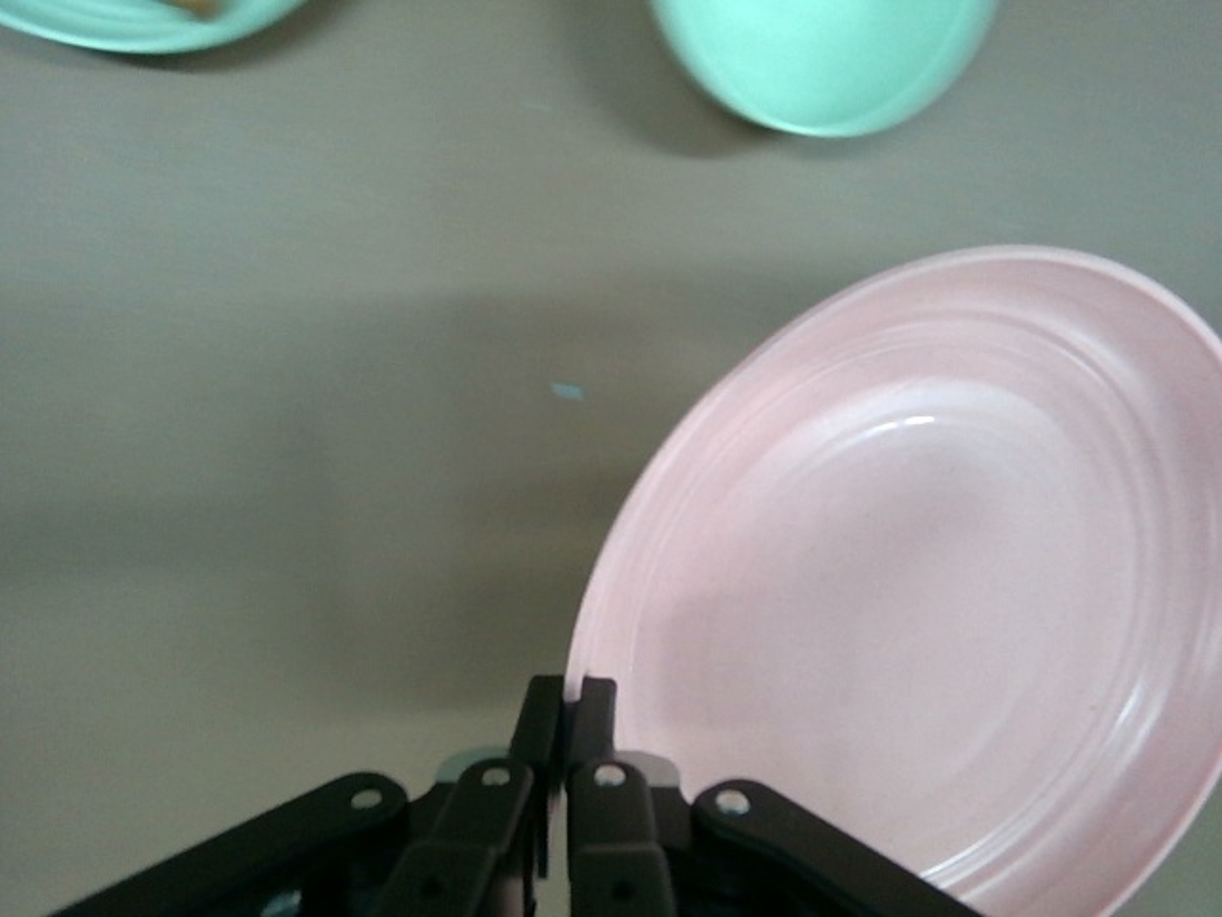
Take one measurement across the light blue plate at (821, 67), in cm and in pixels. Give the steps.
Actual size ≈ 11.5 cm
Opposite edges: (688, 68), (963, 68)
Apparent size = 963 - 688 = 275 px
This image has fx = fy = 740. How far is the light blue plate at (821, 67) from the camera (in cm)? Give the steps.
Distance from the camera = focal length · actual size / apparent size = 740 · 11.5 / 275 = 30.9 cm
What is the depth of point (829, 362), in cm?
16.9
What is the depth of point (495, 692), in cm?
38.9
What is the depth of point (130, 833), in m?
0.38
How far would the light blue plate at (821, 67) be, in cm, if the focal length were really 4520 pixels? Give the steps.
Distance from the camera = focal length · actual size / apparent size = 4520 · 11.5 / 275 = 189.0 cm
